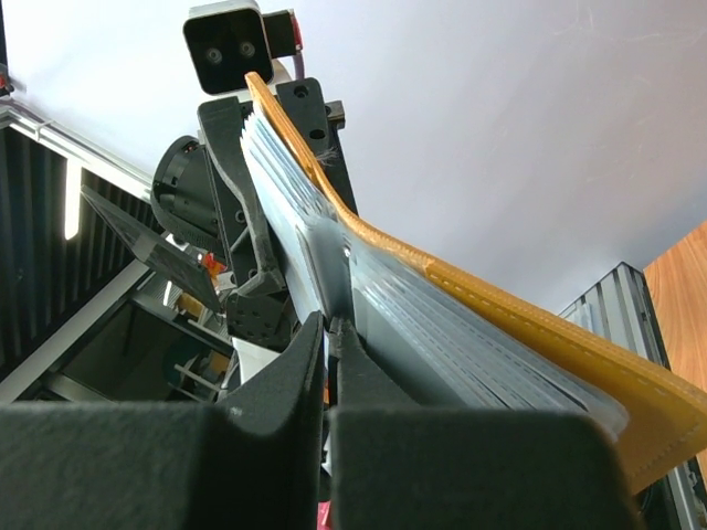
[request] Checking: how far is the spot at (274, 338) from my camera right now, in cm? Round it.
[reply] 37 centimeters from the camera.
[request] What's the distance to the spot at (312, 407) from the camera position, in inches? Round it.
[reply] The depth is 3 inches.
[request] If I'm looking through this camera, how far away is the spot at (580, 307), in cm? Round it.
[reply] Roughly 66 centimeters.
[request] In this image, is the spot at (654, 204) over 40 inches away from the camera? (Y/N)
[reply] N
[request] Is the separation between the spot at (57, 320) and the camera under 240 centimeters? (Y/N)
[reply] N
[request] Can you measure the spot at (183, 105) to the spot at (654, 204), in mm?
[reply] roughly 632 millimeters
